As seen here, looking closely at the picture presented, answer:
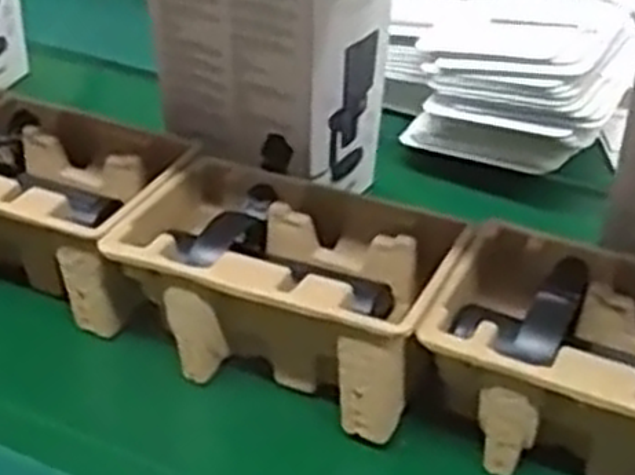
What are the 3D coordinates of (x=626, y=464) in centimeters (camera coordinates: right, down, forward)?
(19.3, 14.3, 62.4)

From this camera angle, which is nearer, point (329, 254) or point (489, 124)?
point (329, 254)

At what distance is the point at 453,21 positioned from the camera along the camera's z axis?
3.324ft

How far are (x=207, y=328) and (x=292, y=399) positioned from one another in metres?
0.09

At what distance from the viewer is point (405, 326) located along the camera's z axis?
0.60 meters

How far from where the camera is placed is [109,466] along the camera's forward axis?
69.0 cm

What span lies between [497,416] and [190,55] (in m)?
0.40

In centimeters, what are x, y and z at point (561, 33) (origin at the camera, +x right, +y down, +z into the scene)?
(22.6, -18.8, 94.3)

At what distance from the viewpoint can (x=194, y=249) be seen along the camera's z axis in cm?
68.0

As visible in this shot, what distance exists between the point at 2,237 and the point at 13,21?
1.237ft

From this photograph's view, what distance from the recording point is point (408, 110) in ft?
3.24

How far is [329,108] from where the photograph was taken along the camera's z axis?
0.82 meters

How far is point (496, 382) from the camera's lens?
1.972 feet

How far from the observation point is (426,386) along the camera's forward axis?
692mm

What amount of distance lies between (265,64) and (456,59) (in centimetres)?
23.0

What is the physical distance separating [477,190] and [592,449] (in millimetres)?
385

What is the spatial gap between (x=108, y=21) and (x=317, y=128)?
0.56 m

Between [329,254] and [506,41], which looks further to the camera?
[506,41]

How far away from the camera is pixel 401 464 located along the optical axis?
68.0 centimetres

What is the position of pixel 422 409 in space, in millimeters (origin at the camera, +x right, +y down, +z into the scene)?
(73, 120, 690)
